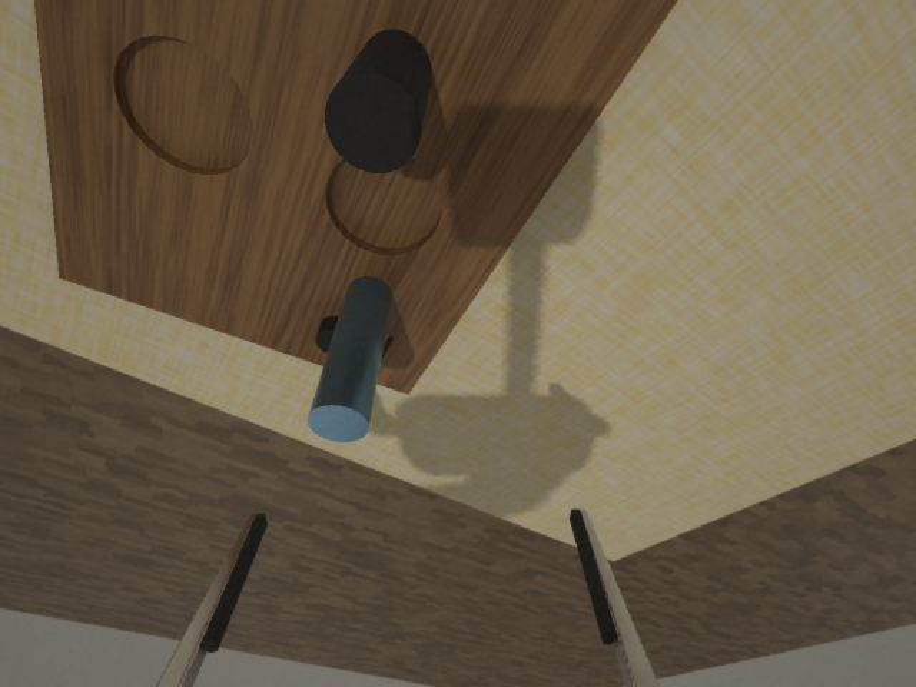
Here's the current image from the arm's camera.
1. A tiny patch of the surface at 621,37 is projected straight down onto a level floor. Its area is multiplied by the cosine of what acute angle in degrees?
0
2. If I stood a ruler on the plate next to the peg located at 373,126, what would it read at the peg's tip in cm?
5
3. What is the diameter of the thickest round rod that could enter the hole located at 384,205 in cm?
4
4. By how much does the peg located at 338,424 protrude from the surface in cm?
7
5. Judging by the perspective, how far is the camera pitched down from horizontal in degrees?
47
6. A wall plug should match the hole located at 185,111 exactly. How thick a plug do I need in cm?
4
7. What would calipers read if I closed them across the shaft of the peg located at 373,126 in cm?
2
